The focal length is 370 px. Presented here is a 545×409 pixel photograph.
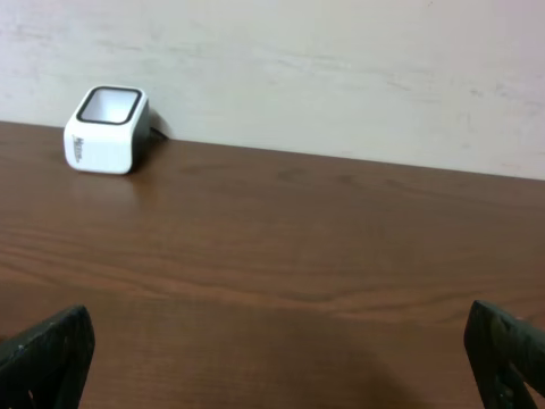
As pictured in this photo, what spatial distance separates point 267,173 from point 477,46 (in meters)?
0.340

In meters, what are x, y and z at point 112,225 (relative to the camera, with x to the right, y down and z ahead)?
(-0.169, 0.022, 0.392)

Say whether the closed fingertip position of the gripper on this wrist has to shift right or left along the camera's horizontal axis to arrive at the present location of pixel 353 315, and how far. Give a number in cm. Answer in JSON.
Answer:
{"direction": "right", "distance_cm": 6.8}

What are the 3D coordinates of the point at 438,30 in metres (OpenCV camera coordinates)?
(0.228, -0.238, 0.497)

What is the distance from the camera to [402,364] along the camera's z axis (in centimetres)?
27.5

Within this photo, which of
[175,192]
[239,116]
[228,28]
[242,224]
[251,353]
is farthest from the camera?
[239,116]

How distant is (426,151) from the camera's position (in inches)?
22.91

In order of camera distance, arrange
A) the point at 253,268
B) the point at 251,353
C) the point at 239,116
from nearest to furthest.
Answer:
the point at 251,353 < the point at 253,268 < the point at 239,116

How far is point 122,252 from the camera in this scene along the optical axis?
1.172 feet

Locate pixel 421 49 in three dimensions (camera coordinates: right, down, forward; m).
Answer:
(0.209, -0.217, 0.511)

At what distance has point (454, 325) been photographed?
31.0 centimetres

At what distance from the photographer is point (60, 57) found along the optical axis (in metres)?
0.554

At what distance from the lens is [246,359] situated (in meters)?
0.268

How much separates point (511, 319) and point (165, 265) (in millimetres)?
309

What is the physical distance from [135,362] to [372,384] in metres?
0.168

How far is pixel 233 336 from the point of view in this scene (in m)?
0.284

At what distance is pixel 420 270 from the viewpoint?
1.207ft

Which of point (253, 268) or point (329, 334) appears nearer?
point (329, 334)

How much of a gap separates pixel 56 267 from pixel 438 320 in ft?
1.120

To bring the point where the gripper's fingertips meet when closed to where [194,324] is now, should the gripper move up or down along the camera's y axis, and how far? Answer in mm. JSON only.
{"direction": "down", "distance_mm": 60}

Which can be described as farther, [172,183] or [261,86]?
[261,86]

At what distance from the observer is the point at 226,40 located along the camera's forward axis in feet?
1.719

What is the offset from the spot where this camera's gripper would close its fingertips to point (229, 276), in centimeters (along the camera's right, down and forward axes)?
(-4.0, 3.2, 24.6)

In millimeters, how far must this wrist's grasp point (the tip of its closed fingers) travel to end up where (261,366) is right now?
188

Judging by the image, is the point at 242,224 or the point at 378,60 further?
the point at 378,60

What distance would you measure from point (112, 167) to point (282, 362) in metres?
0.341

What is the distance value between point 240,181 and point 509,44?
415 mm
